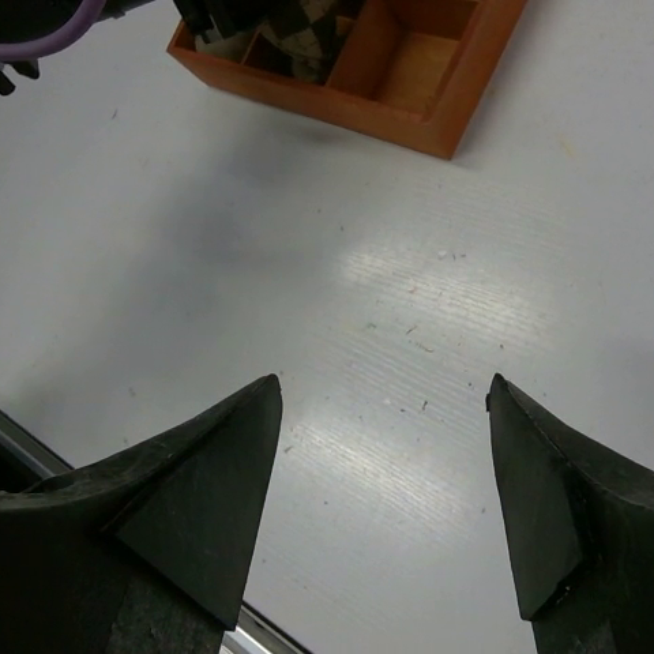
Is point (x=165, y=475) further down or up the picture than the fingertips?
Down
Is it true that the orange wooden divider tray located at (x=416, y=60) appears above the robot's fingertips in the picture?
Yes
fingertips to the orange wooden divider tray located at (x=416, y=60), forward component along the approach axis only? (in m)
~0.328 m
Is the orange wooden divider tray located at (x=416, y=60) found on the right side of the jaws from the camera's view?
Yes
